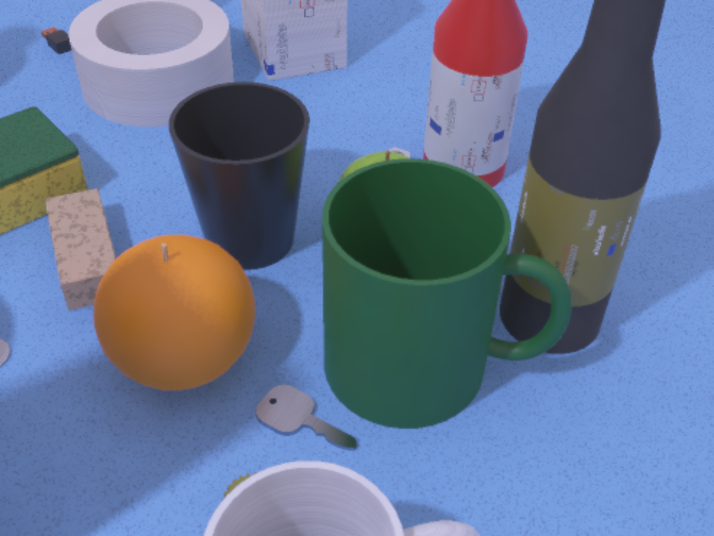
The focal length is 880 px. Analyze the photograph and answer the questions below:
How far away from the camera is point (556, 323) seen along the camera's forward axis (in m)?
0.434

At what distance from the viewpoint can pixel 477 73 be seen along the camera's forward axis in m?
0.526

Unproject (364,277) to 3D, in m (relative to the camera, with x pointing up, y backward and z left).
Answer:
(-0.004, -0.389, -0.003)

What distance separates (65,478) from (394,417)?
0.163 metres

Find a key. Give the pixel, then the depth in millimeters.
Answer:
(297, 416), 458 millimeters

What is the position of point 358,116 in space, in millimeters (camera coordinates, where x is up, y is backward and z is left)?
(113, -653, -1)

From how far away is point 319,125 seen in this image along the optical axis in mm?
644

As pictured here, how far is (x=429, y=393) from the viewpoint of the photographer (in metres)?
0.438

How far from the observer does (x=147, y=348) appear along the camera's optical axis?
0.425 metres

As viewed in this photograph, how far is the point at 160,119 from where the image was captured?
24.96 inches

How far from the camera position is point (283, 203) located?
1.654 feet

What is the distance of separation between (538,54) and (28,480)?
50.6cm

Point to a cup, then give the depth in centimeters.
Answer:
[248,189], 48.1 centimeters

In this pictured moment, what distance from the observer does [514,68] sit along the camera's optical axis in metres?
0.533
